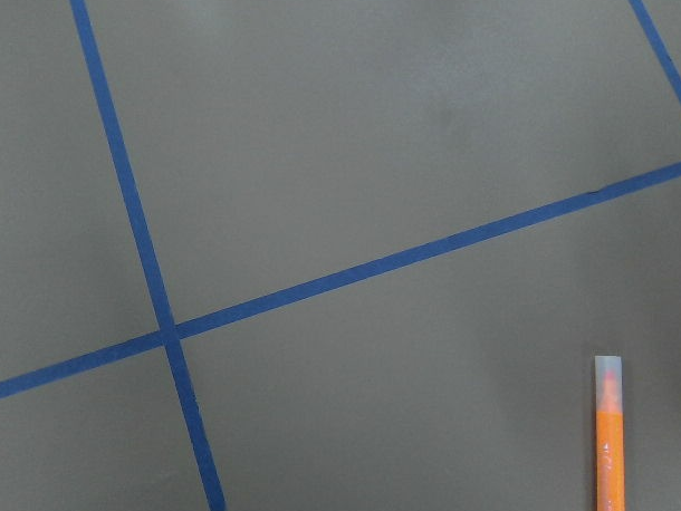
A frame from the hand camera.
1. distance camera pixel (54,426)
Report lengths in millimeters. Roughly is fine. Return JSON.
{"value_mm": 320}
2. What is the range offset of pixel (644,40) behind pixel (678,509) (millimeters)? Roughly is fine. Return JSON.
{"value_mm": 63}
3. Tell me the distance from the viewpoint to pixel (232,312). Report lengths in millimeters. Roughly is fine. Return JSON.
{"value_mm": 340}
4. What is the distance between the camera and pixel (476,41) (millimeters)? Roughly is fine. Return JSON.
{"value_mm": 385}
